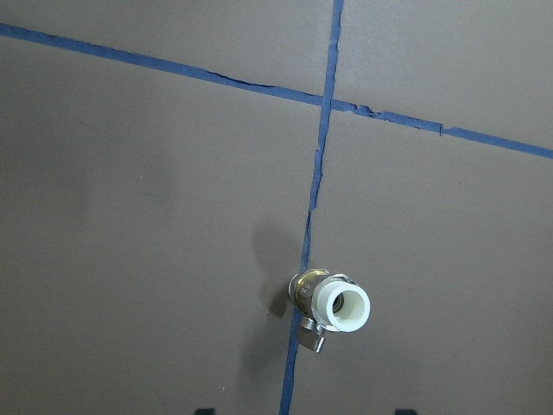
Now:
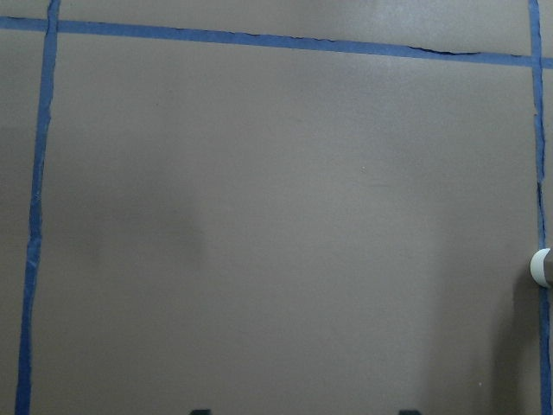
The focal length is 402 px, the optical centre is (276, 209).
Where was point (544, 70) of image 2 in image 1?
[333, 111]
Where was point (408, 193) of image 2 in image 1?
[182, 206]
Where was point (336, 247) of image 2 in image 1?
[101, 249]
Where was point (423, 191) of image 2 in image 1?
[198, 206]
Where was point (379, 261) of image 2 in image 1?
[143, 266]
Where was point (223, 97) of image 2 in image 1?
[7, 90]
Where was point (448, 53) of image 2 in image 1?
[243, 82]
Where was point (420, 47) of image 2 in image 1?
[217, 73]
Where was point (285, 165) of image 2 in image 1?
[61, 164]
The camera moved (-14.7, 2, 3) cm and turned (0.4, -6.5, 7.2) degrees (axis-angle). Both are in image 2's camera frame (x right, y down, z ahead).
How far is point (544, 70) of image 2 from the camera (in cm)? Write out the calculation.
In image 1: (333, 111)
Lens distortion: small
Corrected for the turn = (333, 111) rotated by (-0.4, 6.5, -7.2) degrees = (367, 103)
Shift in x = 367 - 544 = -177 px
Pixels from centre = 367 - 276 = 91 px
Depth = (focal length × move right - pixels from centre × move ahead) / shift = (402 × (-14.7) - 91 × 3) / (-177) = (-5909.4 - 273) / (-177) = -6182.4 / (-177) = 34.9 cm
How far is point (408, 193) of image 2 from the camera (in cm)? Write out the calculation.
In image 1: (182, 206)
Lens distortion: small
Corrected for the turn = (182, 206) rotated by (-0.4, 6.5, -7.2) degrees = (229, 218)
Shift in x = 229 - 408 = -179 px
Pixels from centre = 229 - 276 = -47 px
Depth = (focal length × move right - pixels from centre × move ahead) / shift = (402 × (-14.7) - (-47) × 3) / (-179) = (-5909.4 - (-141)) / (-179) = -5768.4 / (-179) = 32.2 cm
